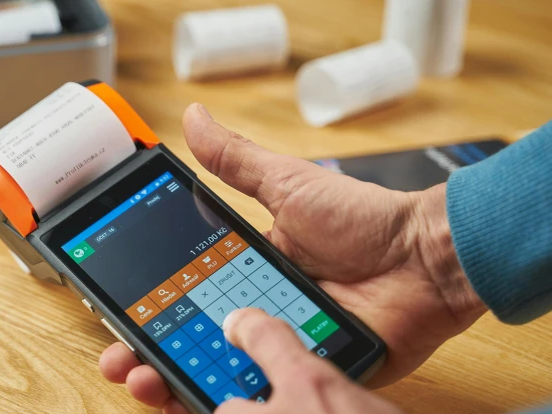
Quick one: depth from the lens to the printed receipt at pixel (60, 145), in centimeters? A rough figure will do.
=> Maybe 58 centimeters.
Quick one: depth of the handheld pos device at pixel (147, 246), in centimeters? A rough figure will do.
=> Maybe 57 centimeters.
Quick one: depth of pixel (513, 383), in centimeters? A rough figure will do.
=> Maybe 58 centimeters.
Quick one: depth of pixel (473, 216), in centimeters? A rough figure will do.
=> Maybe 56 centimeters.
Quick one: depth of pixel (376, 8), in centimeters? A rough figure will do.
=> Maybe 85 centimeters.
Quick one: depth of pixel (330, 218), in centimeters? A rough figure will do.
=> Maybe 58 centimeters.
